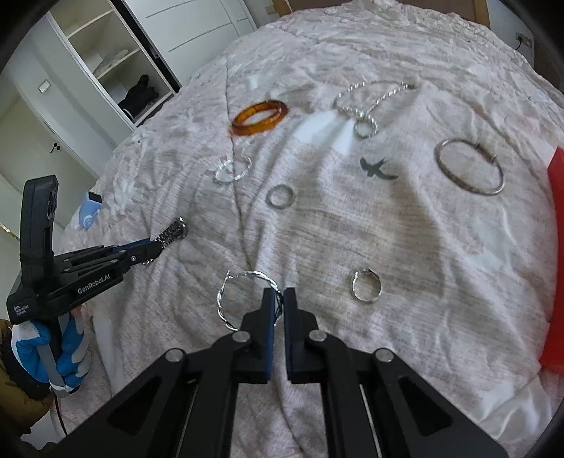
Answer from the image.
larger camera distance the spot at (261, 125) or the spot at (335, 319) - The spot at (261, 125)
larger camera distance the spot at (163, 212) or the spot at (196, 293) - The spot at (163, 212)
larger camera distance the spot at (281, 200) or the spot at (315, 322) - The spot at (281, 200)
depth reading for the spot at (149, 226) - 222 mm
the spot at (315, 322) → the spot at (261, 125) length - 225 mm
